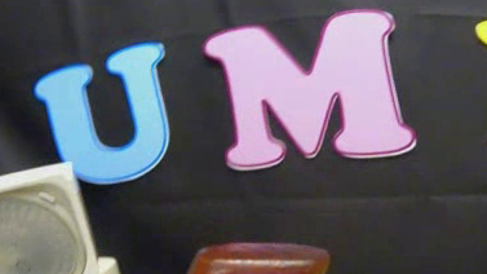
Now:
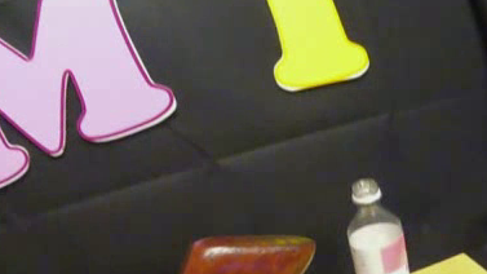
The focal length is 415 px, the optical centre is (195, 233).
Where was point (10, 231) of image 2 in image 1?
[243, 206]
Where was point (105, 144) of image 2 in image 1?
[350, 159]
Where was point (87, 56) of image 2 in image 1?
[355, 85]
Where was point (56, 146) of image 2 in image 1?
[311, 150]
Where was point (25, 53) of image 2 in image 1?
[304, 68]
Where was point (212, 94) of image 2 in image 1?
[440, 143]
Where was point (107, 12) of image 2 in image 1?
[379, 54]
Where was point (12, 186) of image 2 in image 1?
[262, 171]
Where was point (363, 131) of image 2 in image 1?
out of view
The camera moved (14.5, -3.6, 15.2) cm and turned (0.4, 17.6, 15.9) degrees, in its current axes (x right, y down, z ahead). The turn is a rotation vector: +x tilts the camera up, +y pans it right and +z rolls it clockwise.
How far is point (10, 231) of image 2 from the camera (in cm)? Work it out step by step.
In image 1: (243, 206)
Lens distortion: too large to triangulate
Depth ≈ 62.8 cm
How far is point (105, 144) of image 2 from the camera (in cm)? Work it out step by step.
In image 1: (350, 159)
Lens distortion: too large to triangulate
Depth ≈ 58.6 cm
